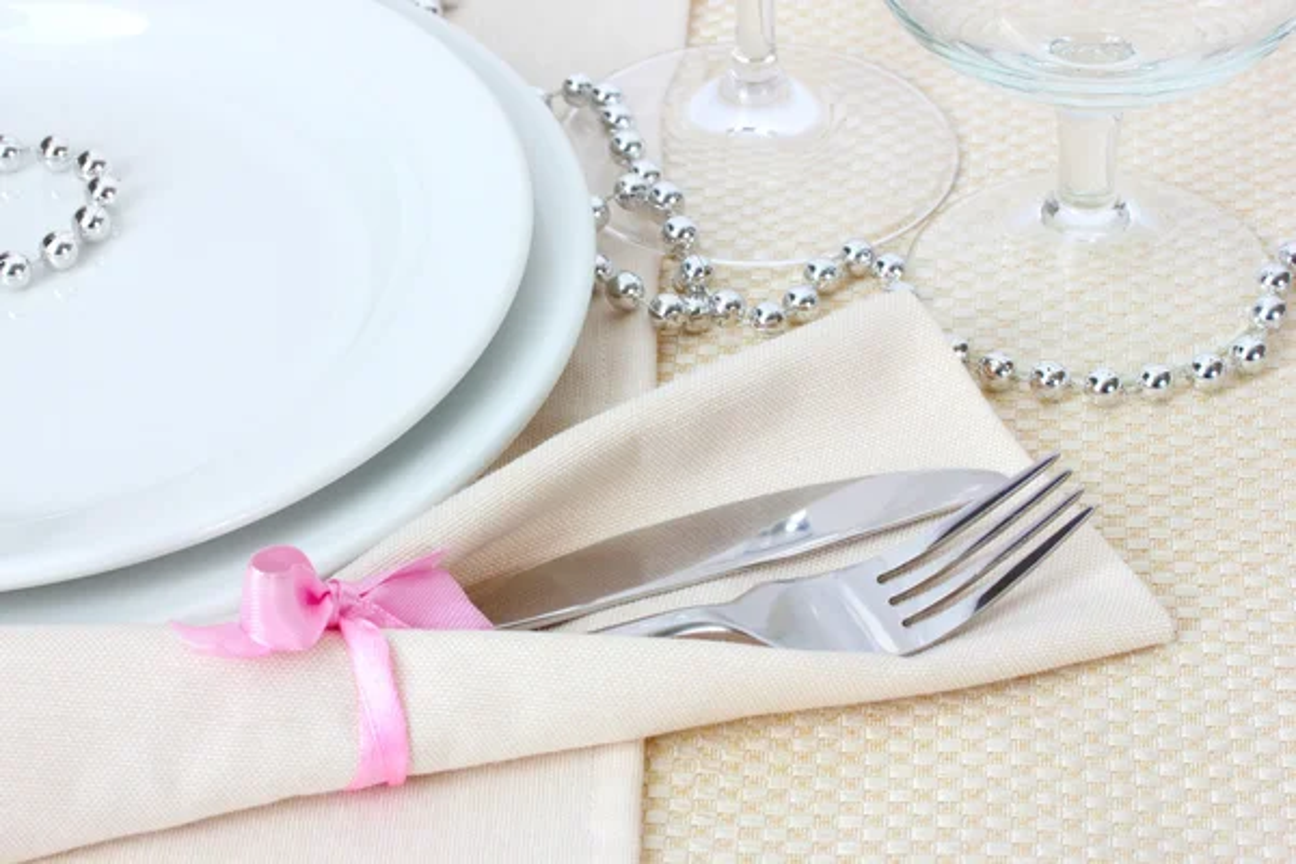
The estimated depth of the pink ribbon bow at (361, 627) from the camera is 0.491 metres.
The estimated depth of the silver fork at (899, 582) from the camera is 0.508 metres.
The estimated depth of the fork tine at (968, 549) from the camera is 0.507 metres.
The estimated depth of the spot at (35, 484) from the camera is 0.535 metres.
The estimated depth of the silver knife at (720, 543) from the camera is 0.525 metres.
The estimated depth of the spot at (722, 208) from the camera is 0.647 metres.
